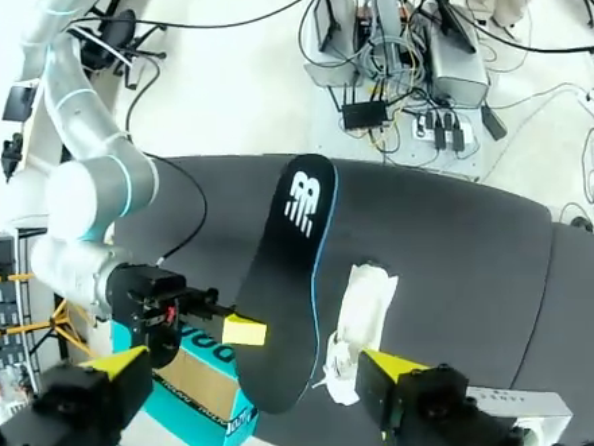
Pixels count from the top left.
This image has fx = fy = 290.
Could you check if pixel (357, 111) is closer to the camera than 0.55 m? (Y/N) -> N
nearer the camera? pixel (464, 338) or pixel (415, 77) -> pixel (464, 338)
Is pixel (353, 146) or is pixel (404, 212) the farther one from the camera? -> pixel (353, 146)
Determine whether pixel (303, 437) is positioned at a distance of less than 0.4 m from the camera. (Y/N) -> N
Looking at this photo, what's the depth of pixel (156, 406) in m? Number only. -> 0.583
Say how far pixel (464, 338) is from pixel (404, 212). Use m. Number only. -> 0.276
